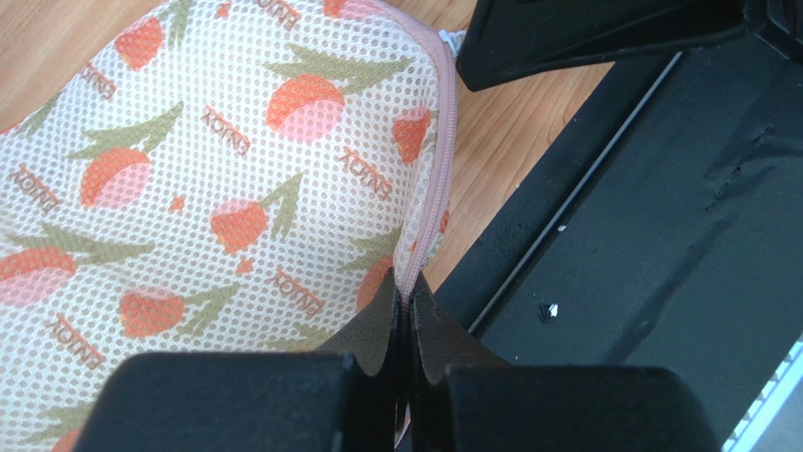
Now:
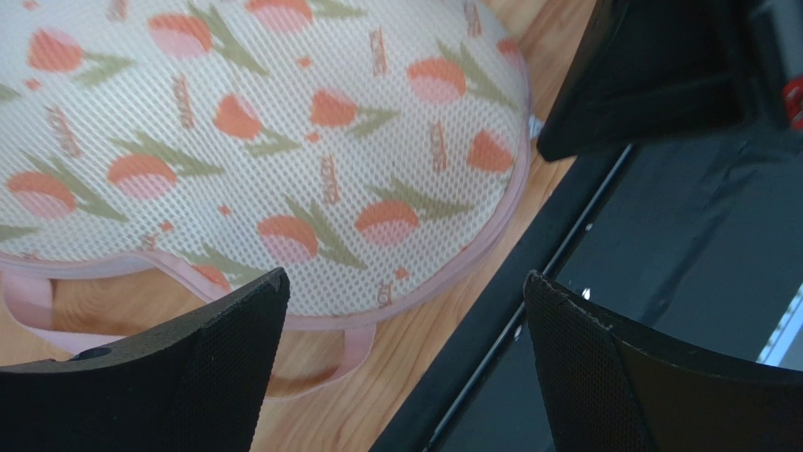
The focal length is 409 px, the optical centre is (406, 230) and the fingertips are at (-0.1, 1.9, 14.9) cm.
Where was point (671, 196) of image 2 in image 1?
[666, 193]
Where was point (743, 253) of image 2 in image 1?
[748, 268]
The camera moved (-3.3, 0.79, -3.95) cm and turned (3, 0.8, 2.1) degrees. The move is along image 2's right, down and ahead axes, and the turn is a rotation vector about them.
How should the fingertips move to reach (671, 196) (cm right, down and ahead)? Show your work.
Match in image 1: (666, 193)
Lens distortion: small
With the camera's turn undone = (666, 193) rotated by (-3, -0.8, -2.1) degrees = (656, 205)
Shift in x = 656 - 671 = -15 px
Pixels from centre = 656 - 406 = 250 px
Depth = (focal length · move right - pixels from centre · move ahead) / shift = (409 · (-3.3) - 250 · (-3.95)) / (-15) = (-1349.7 - (-987.5)) / (-15) = -362.2 / (-15) = 24.1 cm
Right of the camera ≈ 15.8 cm
Down from the camera ≈ -2.0 cm
From the fingertips = (right, down, depth) - fingertips = (15.8, -2.0, 24.1) - (-0.1, 1.9, 14.9) = (15.9, -3.9, 9.2) cm
Between the fingers? no
